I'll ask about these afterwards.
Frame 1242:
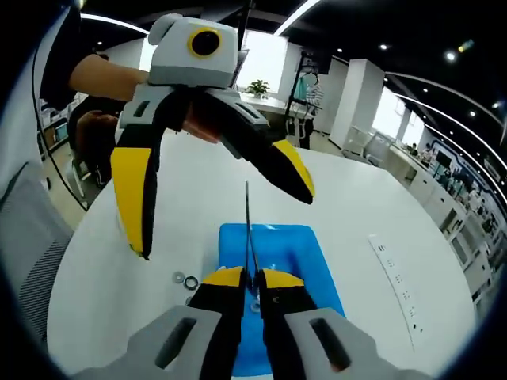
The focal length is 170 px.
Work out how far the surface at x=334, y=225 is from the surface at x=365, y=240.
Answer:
3.1 inches.
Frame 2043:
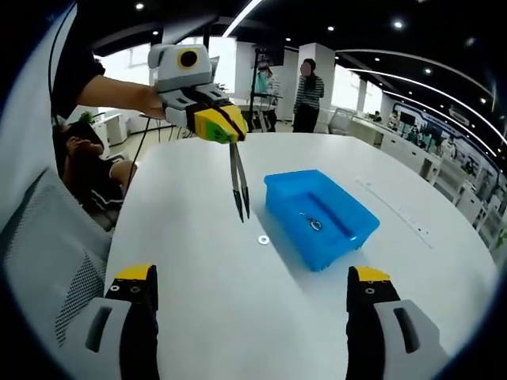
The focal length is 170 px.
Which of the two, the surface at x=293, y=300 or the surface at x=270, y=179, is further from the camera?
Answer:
The surface at x=270, y=179.
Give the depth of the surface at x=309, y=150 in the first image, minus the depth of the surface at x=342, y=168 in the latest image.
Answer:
7.0 inches.
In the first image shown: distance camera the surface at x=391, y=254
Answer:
10.0 inches.
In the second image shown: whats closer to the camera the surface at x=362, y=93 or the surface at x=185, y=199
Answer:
The surface at x=185, y=199.
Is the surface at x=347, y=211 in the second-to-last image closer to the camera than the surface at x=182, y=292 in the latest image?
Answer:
No.
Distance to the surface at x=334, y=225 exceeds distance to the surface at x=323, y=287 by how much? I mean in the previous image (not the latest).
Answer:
5.7 inches.
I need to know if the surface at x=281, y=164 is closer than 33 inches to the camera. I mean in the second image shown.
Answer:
Yes.
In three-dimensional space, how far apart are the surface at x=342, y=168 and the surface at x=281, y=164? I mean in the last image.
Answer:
7.9 inches.
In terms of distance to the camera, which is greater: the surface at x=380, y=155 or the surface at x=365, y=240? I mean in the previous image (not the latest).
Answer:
The surface at x=380, y=155.
